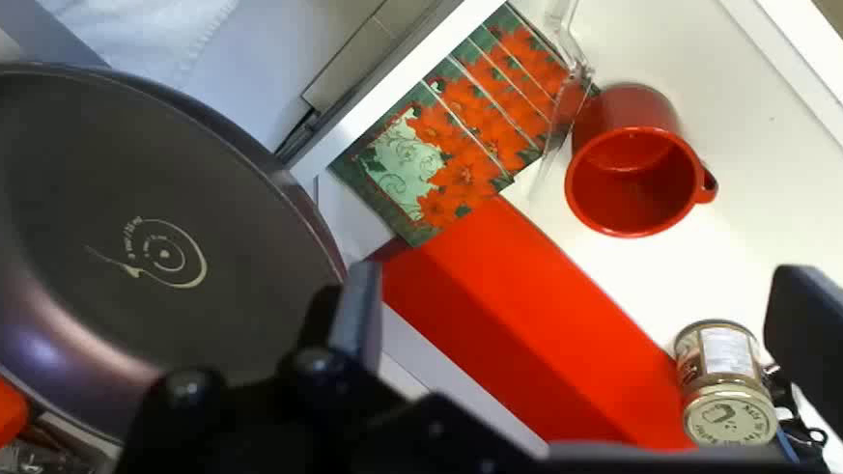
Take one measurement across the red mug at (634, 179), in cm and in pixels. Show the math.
Actual span ≈ 11.3 cm
Opposite edges: (588, 100), (664, 229)
Apparent span = √((664 - 588)² + (229 - 100)²) = 150 px
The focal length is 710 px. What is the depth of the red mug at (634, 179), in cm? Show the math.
Depth = focal length · actual span / apparent span = 710 · 11.3 / 150 = 53.5 cm
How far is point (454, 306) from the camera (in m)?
0.697
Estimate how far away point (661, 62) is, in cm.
52.6
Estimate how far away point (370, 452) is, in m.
0.095
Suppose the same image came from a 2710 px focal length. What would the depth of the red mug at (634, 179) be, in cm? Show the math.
Depth = focal length · actual span / apparent span = 2710 · 11.3 / 150 = 204.2 cm
